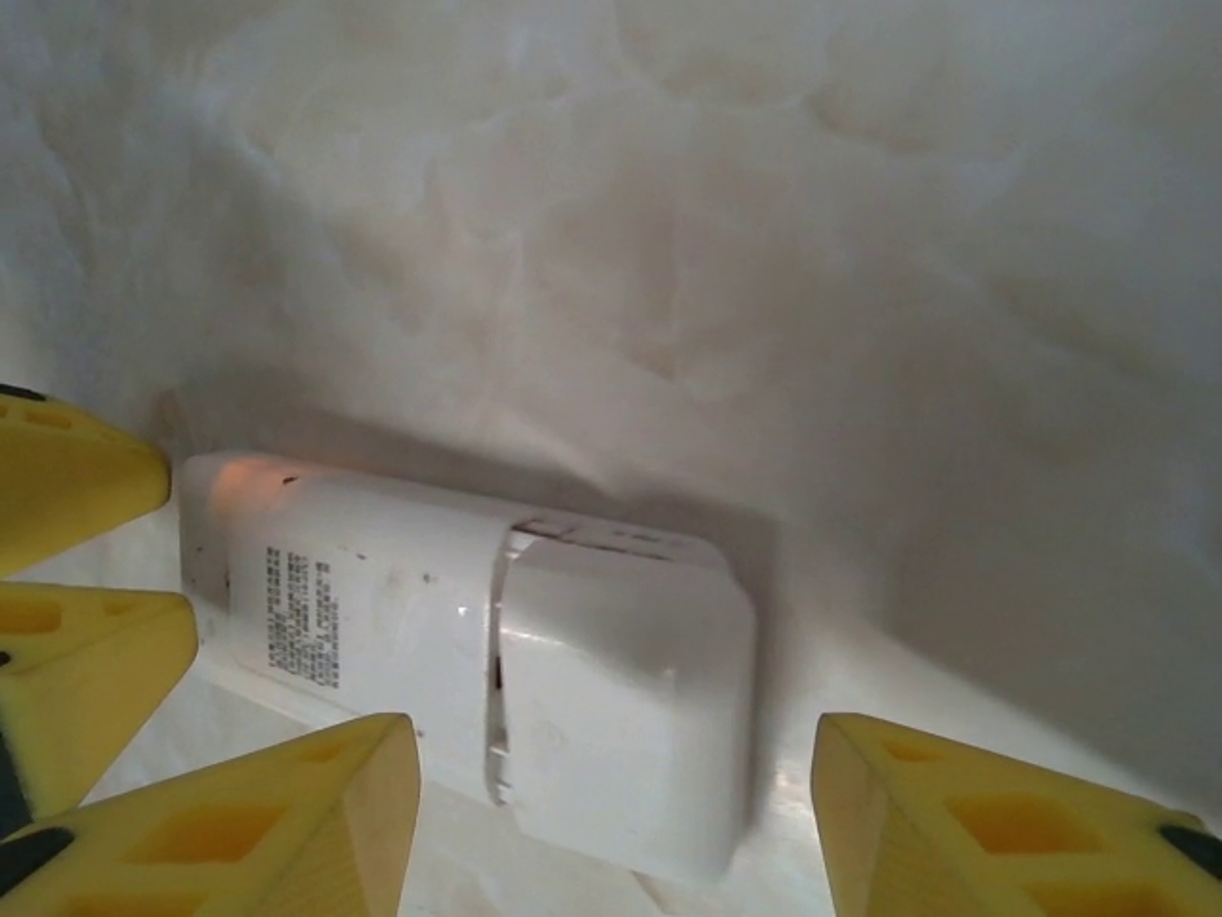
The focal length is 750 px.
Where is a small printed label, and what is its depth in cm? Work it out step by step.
Location: (302, 610)
Endpoints: (302, 554), (302, 677)
Size in pixels = 677 - 554 = 123 px
Physical size ~ 2.5 cm
Depth = focal length * physical size / size in pixels = 750 * 2.5 / 123 = 15.2 cm
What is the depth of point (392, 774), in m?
0.08
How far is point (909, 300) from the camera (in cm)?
10.2
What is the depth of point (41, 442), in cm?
17.6
